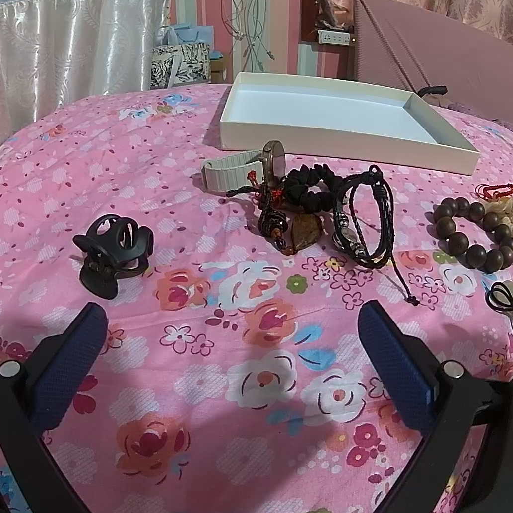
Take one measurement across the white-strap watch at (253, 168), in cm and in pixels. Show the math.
Physical size ≈ 7.7 cm
Edges: (204, 184), (285, 159)
Size in the image = √((285 - 204)² + (184 - 159)²) = 85 px
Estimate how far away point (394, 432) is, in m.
0.111
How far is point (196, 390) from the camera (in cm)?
13.9
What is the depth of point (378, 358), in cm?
8.7
